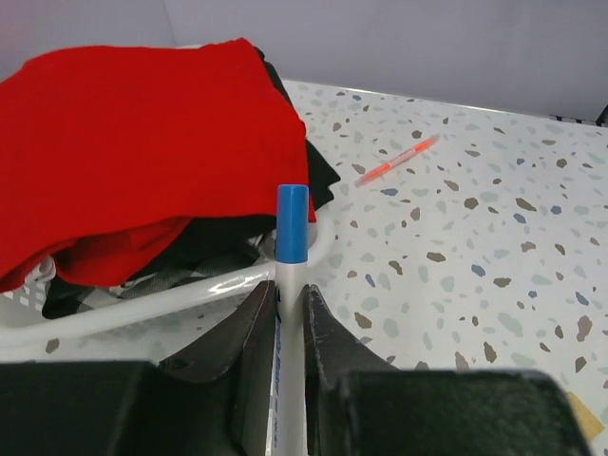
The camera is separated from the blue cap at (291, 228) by 14.0cm.
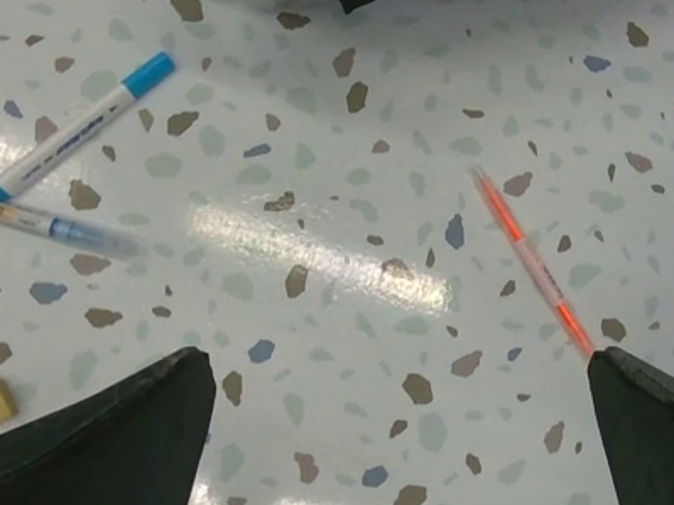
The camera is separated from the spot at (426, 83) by 42.2cm.
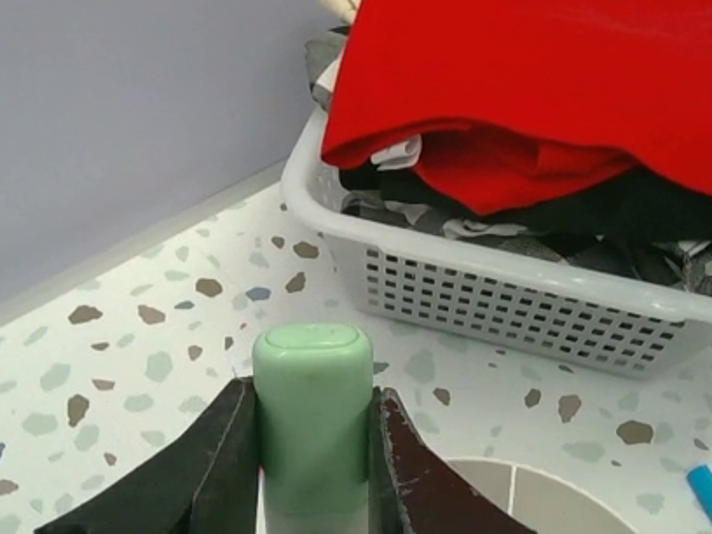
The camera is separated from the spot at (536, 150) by 30.5cm.
